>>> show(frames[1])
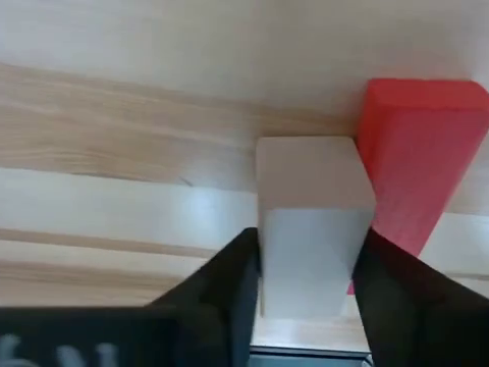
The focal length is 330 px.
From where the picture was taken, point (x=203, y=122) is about 10.0 cm away.
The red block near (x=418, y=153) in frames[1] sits 8.5 cm from the camera.
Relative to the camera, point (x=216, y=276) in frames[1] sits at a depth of 7.1 cm.
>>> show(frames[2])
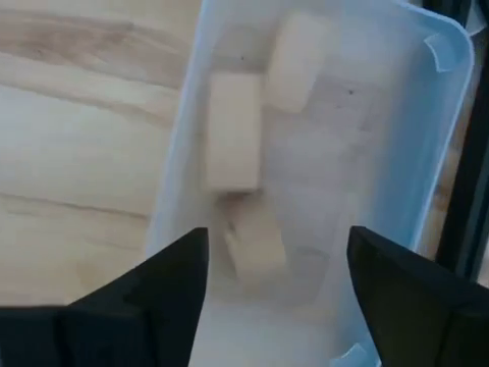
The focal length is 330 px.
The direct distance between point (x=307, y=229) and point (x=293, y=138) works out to 6.3 cm.
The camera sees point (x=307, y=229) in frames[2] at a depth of 22.6 cm.
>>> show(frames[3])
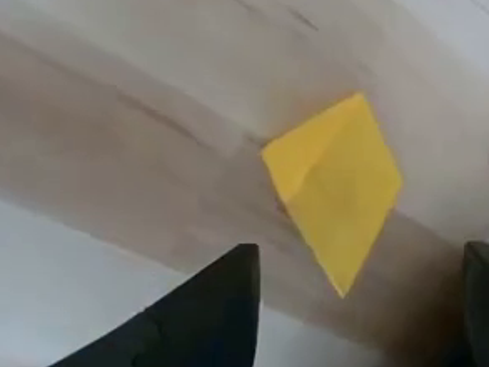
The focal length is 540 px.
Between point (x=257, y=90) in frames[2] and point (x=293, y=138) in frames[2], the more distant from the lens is point (x=293, y=138) in frames[2].
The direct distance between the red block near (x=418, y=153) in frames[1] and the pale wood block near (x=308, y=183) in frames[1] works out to 3.1 cm.
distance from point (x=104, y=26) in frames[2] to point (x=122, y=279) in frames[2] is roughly 17.4 cm
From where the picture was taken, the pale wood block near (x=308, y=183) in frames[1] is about 8.4 cm away.
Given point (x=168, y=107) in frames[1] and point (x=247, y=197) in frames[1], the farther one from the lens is point (x=247, y=197) in frames[1].
